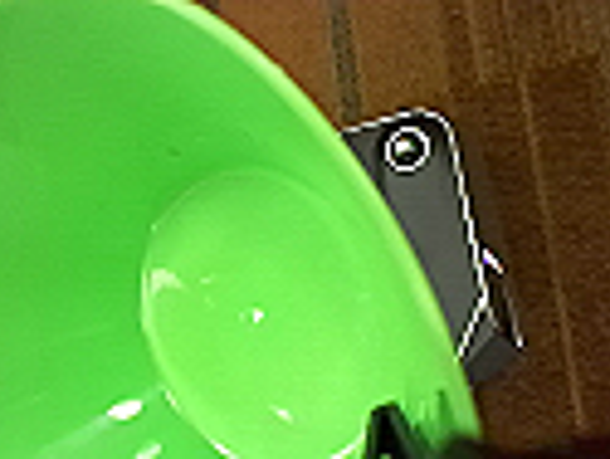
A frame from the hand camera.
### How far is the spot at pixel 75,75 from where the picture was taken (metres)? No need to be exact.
0.15

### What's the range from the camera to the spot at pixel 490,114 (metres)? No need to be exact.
0.78

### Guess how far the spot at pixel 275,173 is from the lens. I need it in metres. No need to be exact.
0.16

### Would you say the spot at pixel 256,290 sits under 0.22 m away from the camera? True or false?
true

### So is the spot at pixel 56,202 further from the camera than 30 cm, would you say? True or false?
false

